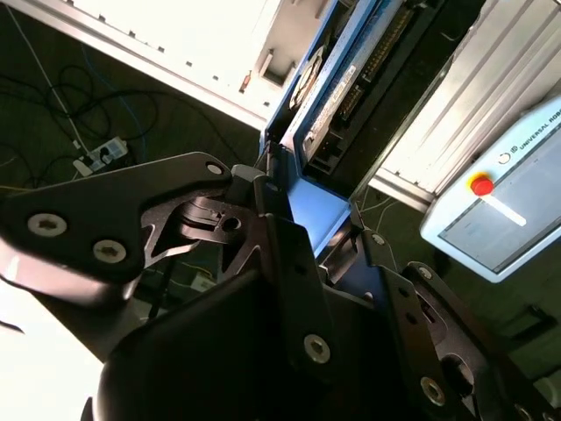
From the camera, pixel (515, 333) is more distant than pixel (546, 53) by 1526 mm.
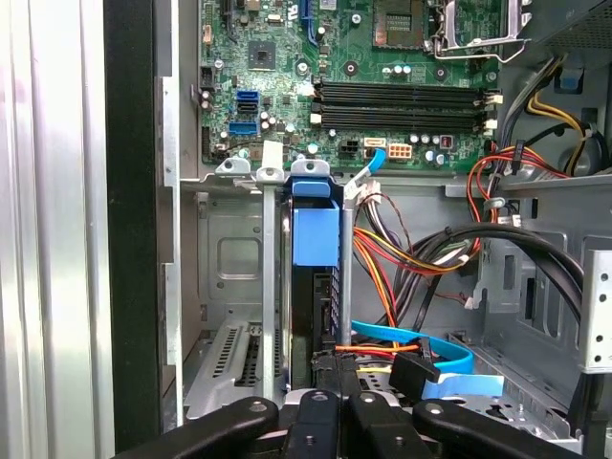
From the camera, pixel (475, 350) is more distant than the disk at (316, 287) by 145 mm.
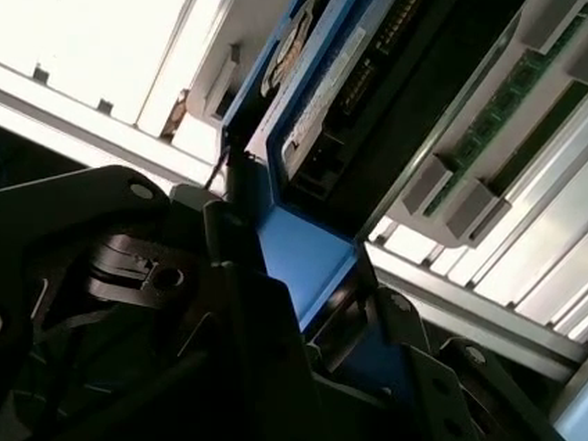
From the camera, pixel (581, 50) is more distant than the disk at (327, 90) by 193 mm.
